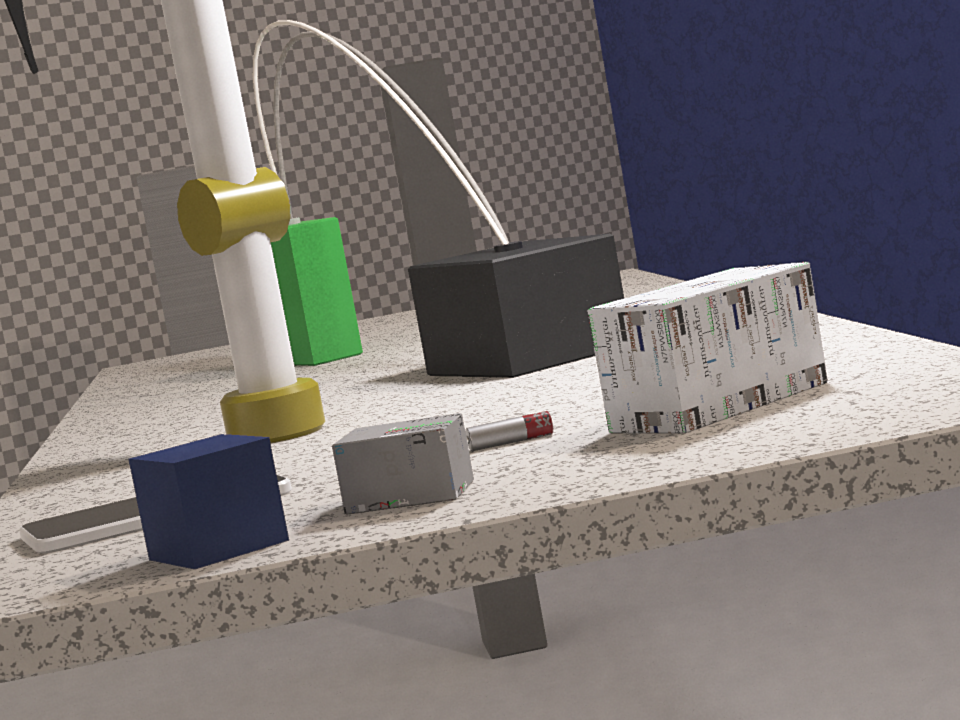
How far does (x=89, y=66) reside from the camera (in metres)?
4.715

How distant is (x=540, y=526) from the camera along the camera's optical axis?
34.94 inches

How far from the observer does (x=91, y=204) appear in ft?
15.469

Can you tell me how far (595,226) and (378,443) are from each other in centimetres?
475.6

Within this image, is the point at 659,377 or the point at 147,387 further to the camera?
the point at 147,387

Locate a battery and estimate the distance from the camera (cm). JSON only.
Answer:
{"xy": [509, 431], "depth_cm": 108.5}

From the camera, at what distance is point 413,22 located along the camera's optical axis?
17.351 feet

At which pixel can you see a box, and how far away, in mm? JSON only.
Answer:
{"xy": [403, 464], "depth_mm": 952}

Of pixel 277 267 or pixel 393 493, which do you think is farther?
pixel 277 267

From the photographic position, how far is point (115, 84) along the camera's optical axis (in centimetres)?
475.6

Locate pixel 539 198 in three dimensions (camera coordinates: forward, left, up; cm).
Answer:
(554.6, -17.7, 48.1)

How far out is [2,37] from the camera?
458.2 cm

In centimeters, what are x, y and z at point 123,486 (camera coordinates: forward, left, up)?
(119.4, 22.8, -8.1)

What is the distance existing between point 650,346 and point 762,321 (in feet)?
0.261

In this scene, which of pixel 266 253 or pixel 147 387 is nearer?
pixel 266 253

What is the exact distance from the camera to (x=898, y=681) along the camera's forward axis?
9.046ft

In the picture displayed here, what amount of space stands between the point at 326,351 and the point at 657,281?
39.5cm

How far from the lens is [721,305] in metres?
1.042

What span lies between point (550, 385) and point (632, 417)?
258 mm
